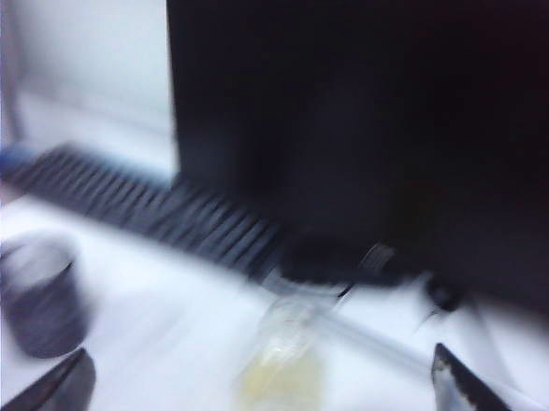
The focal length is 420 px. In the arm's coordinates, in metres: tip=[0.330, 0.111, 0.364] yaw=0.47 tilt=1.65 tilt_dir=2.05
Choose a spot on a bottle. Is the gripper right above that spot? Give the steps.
Bottle: pixel (285, 349)
Going straight down, the gripper lands: below the image
Gap right in the image ≈ 0.015 m
Gap up in the image ≈ 0.249 m
Image right, in the arm's axes = (cos(yaw), sin(yaw)) = (cos(0.47), sin(0.47)) = (0.892, 0.453)
Image up, in the arm's axes = (-sin(yaw), cos(yaw)) = (-0.453, 0.892)
Move = gap right × image right + gap up × image up = 0.015 × (0.892, 0.453) + 0.249 × (-0.453, 0.892) = (-0.099, 0.229) m
Target = tip + move = (0.330, 0.111) + (-0.099, 0.229) = (0.231, 0.340) m
Distance to move = √((-0.099)² + 0.229²) = 0.249 m
Lined up (within 0.02 m)? 0.249 ≥ 0.02, so no
